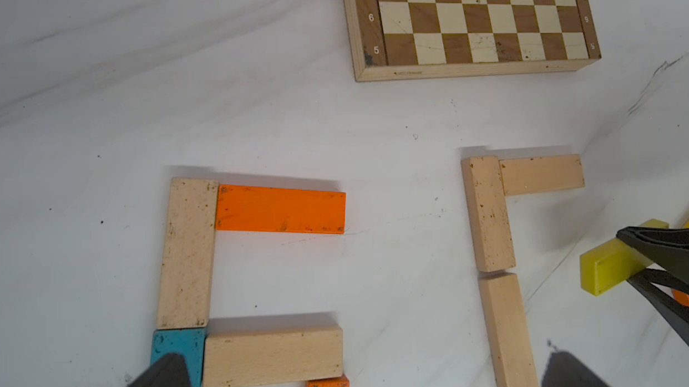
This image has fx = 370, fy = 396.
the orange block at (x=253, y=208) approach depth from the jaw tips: 15.5cm.
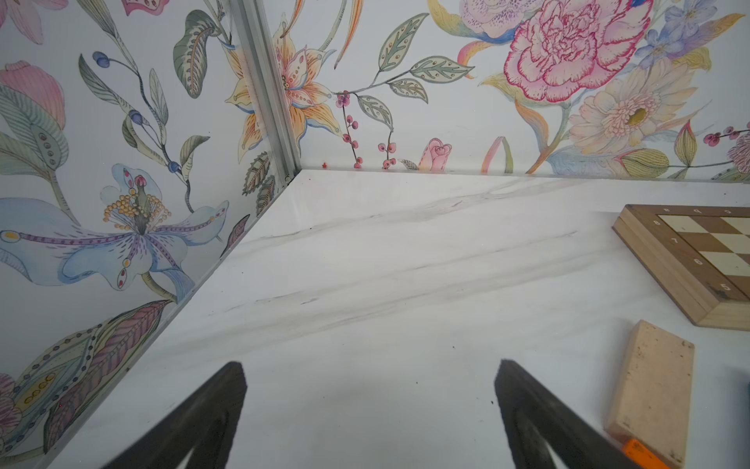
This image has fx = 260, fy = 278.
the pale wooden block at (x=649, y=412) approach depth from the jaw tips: 3.2cm.
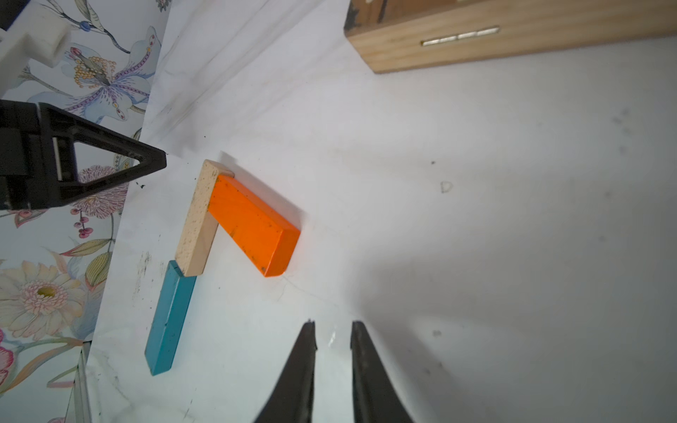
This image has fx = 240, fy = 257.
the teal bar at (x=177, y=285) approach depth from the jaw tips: 8.4cm.
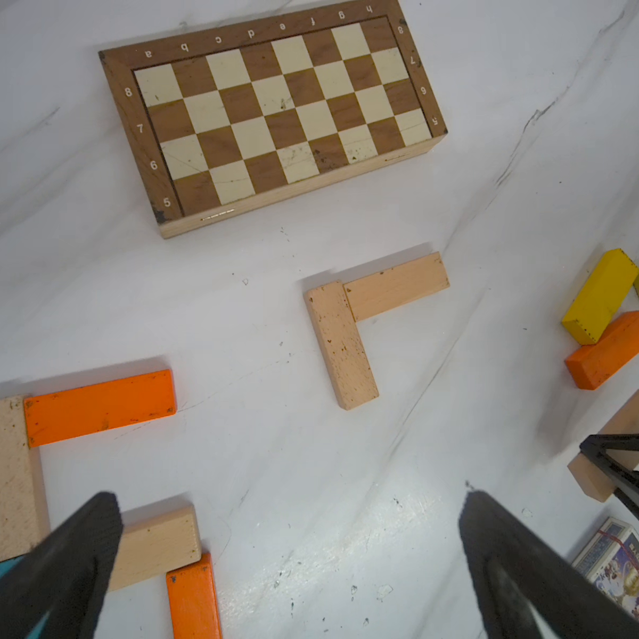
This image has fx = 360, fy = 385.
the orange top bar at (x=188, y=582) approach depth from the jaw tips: 7.1cm.
